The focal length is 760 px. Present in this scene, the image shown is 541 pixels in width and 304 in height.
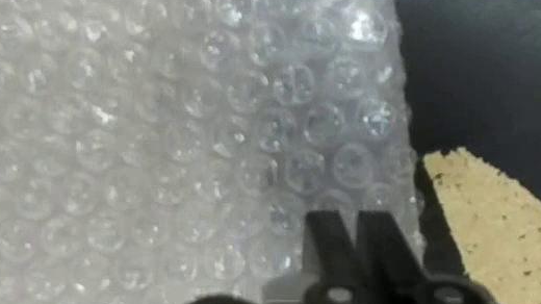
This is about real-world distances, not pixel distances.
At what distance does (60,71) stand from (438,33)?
0.10 m

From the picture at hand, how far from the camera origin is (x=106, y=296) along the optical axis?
0.659 feet

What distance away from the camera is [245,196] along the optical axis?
194 mm

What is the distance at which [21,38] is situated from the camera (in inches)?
7.28

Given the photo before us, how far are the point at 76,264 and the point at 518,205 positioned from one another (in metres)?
0.12

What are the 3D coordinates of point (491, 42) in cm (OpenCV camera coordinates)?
(5.4, -2.7, 19.6)

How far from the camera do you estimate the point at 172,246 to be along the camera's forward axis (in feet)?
0.65

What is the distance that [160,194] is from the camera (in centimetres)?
19.6

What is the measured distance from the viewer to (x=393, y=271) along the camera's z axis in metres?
0.14

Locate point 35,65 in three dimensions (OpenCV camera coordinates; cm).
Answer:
(-5.8, -2.2, 18.6)

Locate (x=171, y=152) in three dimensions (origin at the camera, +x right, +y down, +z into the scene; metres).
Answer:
(-0.026, 0.000, 0.193)

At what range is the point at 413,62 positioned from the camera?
0.652 feet

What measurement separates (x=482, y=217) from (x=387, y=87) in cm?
4.3

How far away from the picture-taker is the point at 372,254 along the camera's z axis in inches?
6.10

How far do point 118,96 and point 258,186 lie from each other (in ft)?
0.14

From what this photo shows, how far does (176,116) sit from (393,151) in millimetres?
55

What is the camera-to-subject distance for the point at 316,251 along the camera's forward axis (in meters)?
0.15
